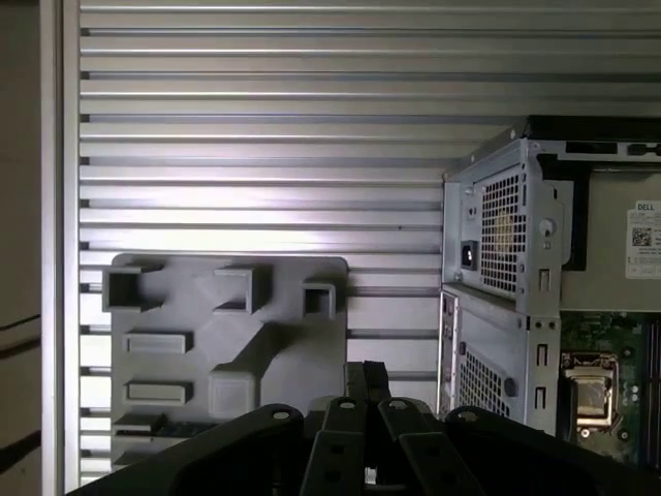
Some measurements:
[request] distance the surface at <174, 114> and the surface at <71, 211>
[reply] I'd say 13.3 centimeters.
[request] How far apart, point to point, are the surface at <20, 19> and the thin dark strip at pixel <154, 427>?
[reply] Straight line: 137.8 centimeters.
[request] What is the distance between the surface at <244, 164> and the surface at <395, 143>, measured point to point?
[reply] Roughly 14.0 centimeters in a straight line.
